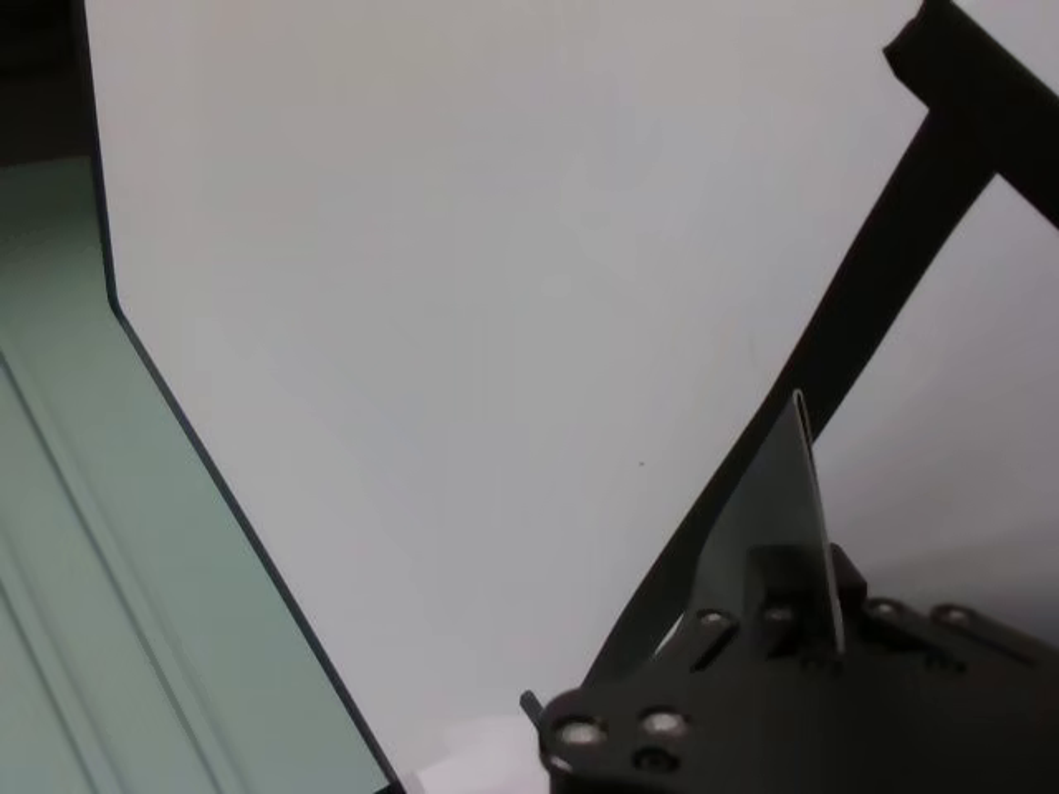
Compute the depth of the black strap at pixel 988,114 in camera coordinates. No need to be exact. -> 172 mm.
